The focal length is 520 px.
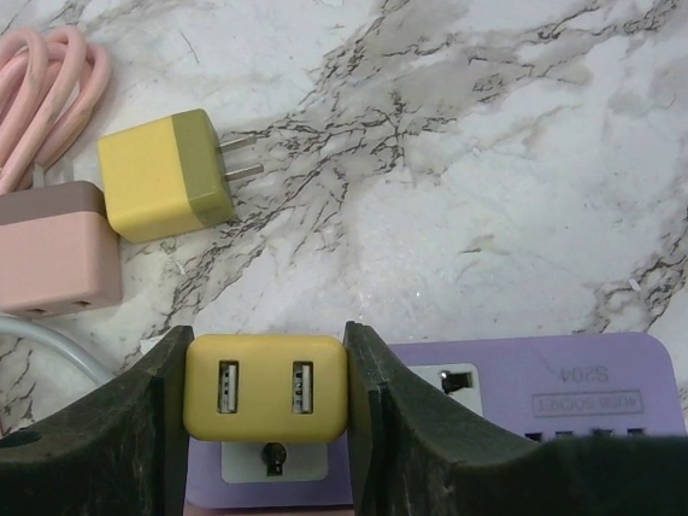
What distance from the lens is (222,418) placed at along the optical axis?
0.119m

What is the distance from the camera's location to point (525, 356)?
17.3 centimetres

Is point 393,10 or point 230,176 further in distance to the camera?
point 393,10

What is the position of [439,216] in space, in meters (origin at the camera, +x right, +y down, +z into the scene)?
(0.038, -0.017, 0.216)

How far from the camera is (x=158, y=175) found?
0.621 ft

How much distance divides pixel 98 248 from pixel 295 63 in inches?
4.66

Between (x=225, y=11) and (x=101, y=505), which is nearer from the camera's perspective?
(x=101, y=505)

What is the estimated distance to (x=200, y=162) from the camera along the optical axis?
0.191 m

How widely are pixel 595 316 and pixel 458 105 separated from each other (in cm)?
10.2

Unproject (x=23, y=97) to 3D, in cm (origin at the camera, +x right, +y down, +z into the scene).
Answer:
(-13.1, -6.6, 20.3)

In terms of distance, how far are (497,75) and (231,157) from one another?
12.0 cm

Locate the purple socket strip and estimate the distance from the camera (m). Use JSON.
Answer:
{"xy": [553, 391], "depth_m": 0.170}

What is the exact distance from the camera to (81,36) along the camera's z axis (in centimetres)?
21.9

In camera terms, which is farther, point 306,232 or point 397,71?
point 397,71

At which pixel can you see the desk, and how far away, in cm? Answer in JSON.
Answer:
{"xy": [505, 162], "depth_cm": 22.3}

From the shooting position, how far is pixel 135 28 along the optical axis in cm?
23.7

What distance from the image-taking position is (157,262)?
0.208 meters

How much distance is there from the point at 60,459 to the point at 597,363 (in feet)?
0.536

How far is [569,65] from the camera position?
236 millimetres
